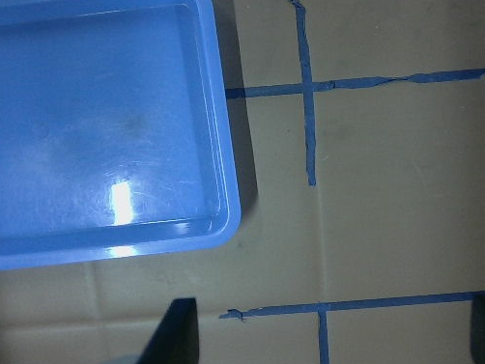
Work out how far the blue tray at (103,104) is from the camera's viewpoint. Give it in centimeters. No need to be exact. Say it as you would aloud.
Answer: forty-six centimetres
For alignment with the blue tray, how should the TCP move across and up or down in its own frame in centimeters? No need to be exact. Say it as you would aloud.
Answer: left: twenty-one centimetres and up: six centimetres
